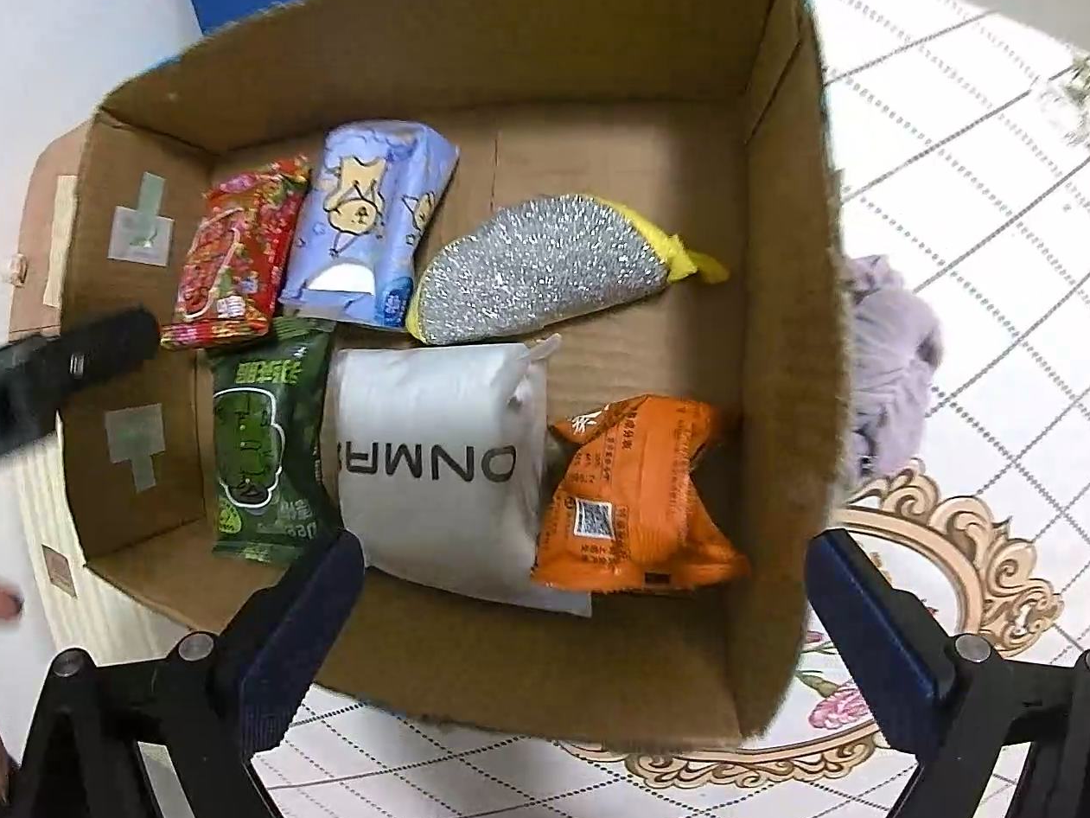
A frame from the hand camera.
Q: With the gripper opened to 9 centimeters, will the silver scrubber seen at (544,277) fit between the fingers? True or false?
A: True.
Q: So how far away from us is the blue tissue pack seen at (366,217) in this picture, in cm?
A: 22.3 centimeters.
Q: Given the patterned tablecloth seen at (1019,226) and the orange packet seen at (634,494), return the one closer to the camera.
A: The orange packet.
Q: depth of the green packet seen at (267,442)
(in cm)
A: 21.7 centimeters.
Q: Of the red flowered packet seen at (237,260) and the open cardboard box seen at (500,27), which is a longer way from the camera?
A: The red flowered packet.
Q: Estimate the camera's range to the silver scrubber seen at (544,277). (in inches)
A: 8.1 inches.
